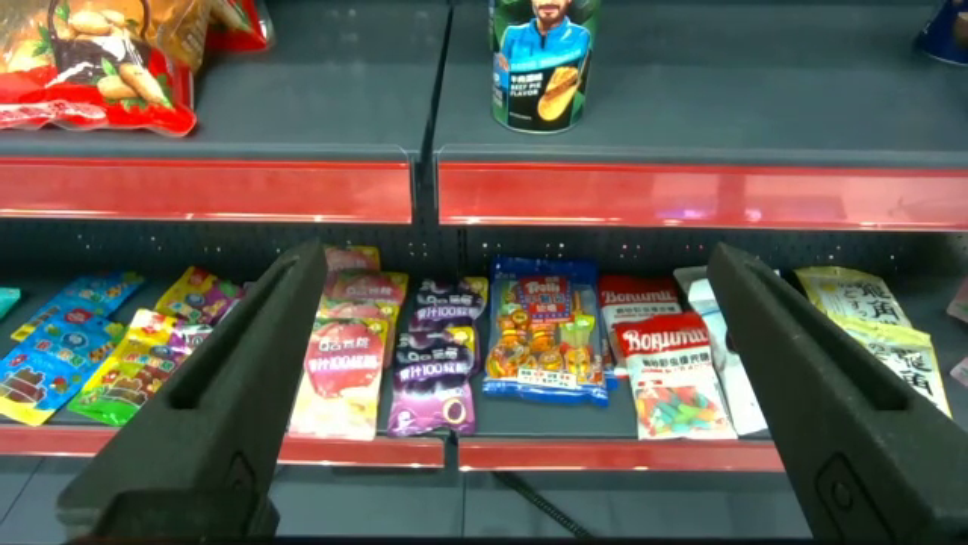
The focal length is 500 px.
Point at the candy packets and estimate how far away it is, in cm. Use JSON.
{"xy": [545, 333], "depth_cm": 66.8}
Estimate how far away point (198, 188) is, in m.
0.320
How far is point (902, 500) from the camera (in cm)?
7.0
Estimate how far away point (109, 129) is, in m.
0.340
